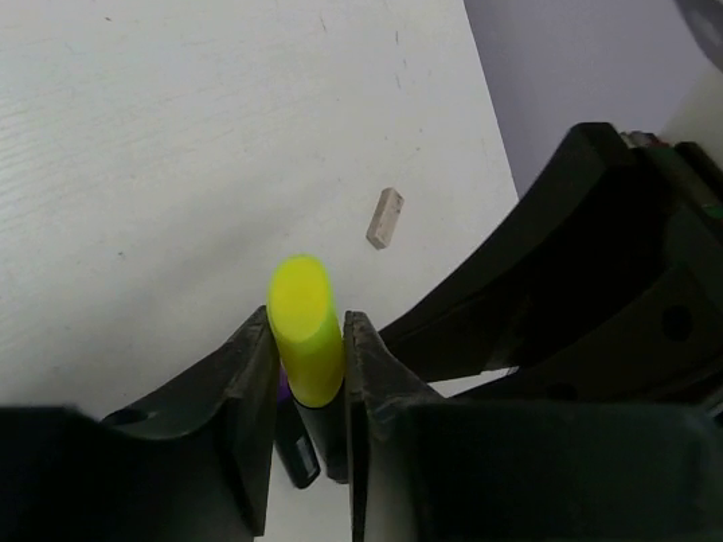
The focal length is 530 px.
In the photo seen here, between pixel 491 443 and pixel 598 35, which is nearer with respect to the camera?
pixel 491 443

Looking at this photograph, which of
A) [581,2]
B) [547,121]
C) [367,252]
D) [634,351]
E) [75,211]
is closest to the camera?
[634,351]

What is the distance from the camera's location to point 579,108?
2.222 feet

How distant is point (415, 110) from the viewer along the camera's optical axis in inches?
20.94

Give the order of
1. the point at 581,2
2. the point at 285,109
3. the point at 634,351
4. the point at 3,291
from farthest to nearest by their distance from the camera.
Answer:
1. the point at 581,2
2. the point at 285,109
3. the point at 3,291
4. the point at 634,351

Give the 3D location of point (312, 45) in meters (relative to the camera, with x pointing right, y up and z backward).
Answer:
(-0.040, 0.183, -0.423)

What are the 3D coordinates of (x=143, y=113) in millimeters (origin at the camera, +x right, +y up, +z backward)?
(-131, 95, -308)

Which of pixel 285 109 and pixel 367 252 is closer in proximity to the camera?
pixel 285 109

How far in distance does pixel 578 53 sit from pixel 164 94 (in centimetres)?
52.9

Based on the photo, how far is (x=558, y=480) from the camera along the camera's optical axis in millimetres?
32

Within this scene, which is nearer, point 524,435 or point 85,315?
point 524,435

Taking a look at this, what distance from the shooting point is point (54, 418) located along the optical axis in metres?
0.038

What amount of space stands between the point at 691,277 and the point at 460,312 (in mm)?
66

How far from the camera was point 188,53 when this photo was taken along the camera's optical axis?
333 mm

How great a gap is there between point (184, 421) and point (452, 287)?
0.110m

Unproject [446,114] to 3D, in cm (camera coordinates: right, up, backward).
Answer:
(9.2, 16.9, -57.6)

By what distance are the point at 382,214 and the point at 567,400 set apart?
1.144 feet

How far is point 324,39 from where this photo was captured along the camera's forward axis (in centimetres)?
43.3

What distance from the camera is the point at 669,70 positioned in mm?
609

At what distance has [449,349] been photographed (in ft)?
0.591

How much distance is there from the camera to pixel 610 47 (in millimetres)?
627

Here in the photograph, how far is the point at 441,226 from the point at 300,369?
44.0 cm

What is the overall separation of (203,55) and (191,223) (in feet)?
0.374
